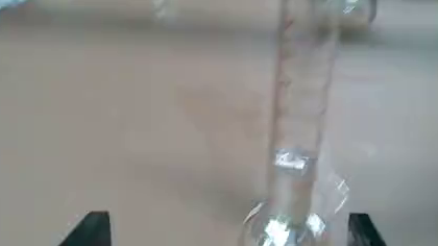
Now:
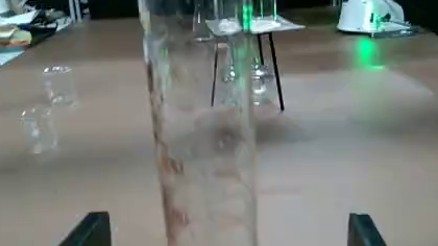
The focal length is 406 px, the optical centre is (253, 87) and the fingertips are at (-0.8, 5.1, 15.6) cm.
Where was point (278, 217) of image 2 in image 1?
[349, 101]
